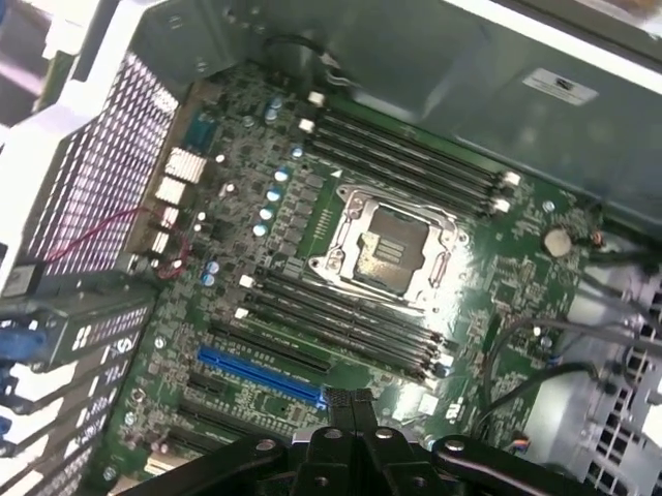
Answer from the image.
To grasp the CPU socket @ (387, 255), what opening width is needed? No need to be exact. Reply in plain English. Answer: Just about 85 mm.
what is distance of the CPU socket @ (387, 255) to the camera
No need to be exact. Reply in plain English. Answer: Around 297 mm.
Give me the range from the camera to the motherboard @ (366, 252). No need to be exact. Reply in plain English. Answer: Maybe 296 mm.
what is distance between the motherboard @ (366, 252) and the CPU socket @ (387, 255)
No need to be exact. Reply in plain English. Answer: My estimate is 15 mm.
